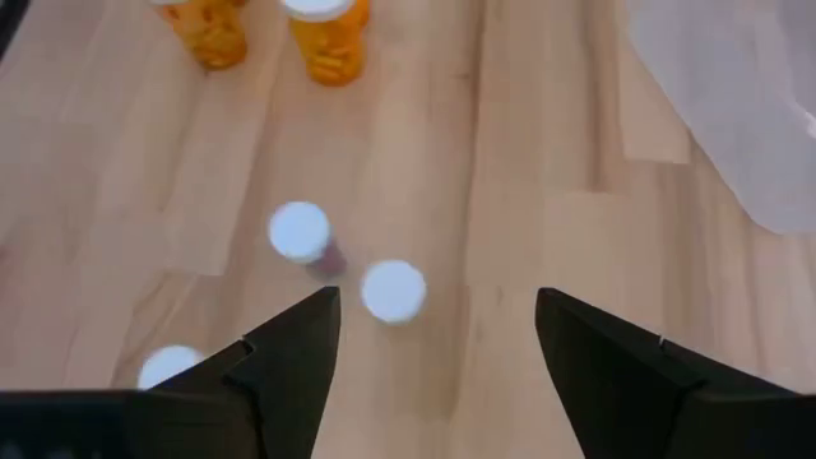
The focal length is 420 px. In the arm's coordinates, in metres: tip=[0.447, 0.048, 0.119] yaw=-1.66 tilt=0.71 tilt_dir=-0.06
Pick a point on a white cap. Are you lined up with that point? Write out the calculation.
White cap: pixel (392, 287)
Going straight down, the gripper lands at: (428, 344)
Offset right in the image ≈ -0.017 m
Offset up in the image ≈ 0.018 m
Image right, in the arm's axes = (cos(yaw), sin(yaw)) = (cos(-1.66), sin(-1.66)) = (-0.089, -0.996)
Image up, in the arm's axes = (-sin(yaw), cos(yaw)) = (0.996, -0.089)
Move = offset right × image right + offset up × image up = -0.017 × (-0.089, -0.996) + 0.018 × (0.996, -0.089) = (0.019, 0.015) m
Goal = tip + move = (0.447, 0.048) + (0.019, 0.015) = (0.466, 0.063) m
Length of the move = √(0.019² + 0.015²) = 0.024 m
Lined up (within 0.02 m)? 0.024 ≥ 0.02, so no
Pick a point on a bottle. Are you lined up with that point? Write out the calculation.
Bottle: pixel (205, 21)
Going straight down, the gripper lands at: (428, 344)
Offset right in the image ≈ -0.133 m
Offset up in the image ≈ 0.182 m
Image right, in the arm's axes = (cos(yaw), sin(yaw)) = (cos(-1.66), sin(-1.66)) = (-0.089, -0.996)
Image up, in the arm's axes = (-sin(yaw), cos(yaw)) = (0.996, -0.089)
Move = offset right × image right + offset up × image up = -0.133 × (-0.089, -0.996) + 0.182 × (0.996, -0.089) = (0.193, 0.116) m
Goal = tip + move = (0.447, 0.048) + (0.193, 0.116) = (0.640, 0.164) m
Length of the move = √(0.193² + 0.116²) = 0.225 m
Lined up (within 0.02 m)? 0.225 ≥ 0.02, so no
